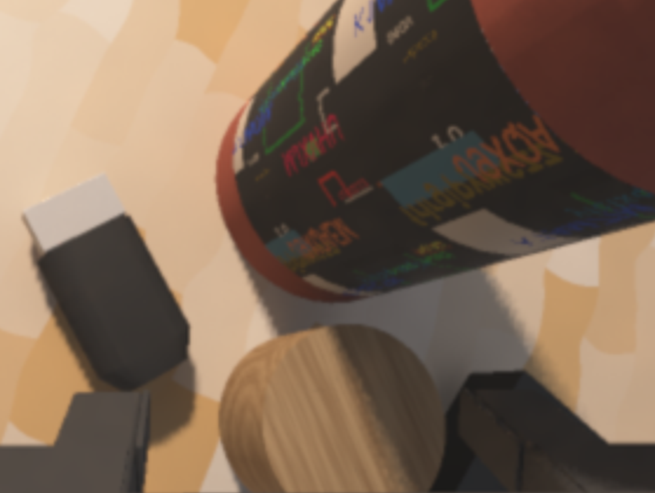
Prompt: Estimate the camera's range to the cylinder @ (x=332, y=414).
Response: Approx. 157 millimetres.

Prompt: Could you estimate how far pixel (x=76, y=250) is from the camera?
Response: Approx. 153 millimetres.

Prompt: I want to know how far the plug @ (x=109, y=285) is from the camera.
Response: Approx. 155 millimetres.

